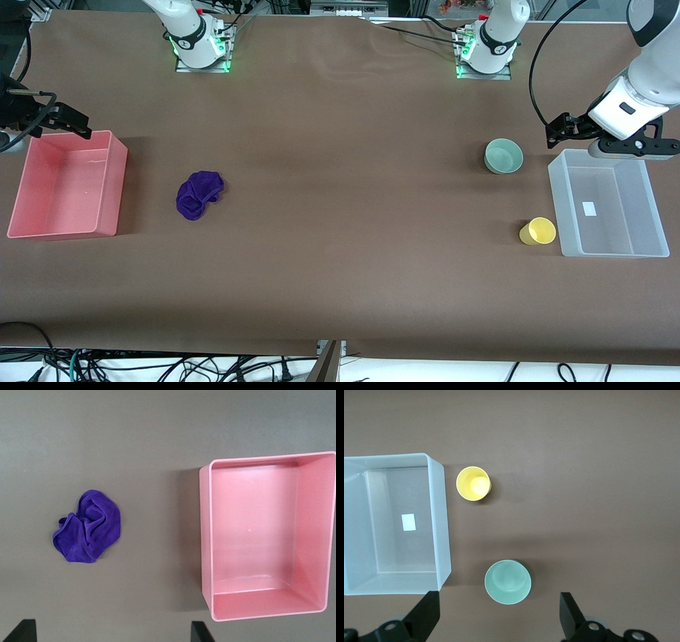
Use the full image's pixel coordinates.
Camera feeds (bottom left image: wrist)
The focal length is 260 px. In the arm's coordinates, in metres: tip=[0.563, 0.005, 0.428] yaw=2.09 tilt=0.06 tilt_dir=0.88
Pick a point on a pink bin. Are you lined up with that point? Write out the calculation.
Pink bin: pixel (206, 537)
Going straight down, the gripper lands at: (123, 524)
Error right in the picture ≈ 0.169 m
Error up in the picture ≈ -0.018 m
Picture right, in the arm's axes = (cos(yaw), sin(yaw)) = (cos(2.09), sin(2.09)) = (-0.496, 0.868)
Picture up, in the arm's axes = (-sin(yaw), cos(yaw)) = (-0.868, -0.496)
Move = error right × picture right + error up × picture up = 0.169 × (-0.496, 0.868) + (-0.018) × (-0.868, -0.496) = (-0.068, 0.156) m
Target = tip + move = (0.563, 0.005) + (-0.068, 0.156) = (0.495, 0.161) m
Distance to move = √((-0.068)² + 0.156²) = 0.170 m
Lined up (within 0.02 m)? 0.170 ≥ 0.02, so no
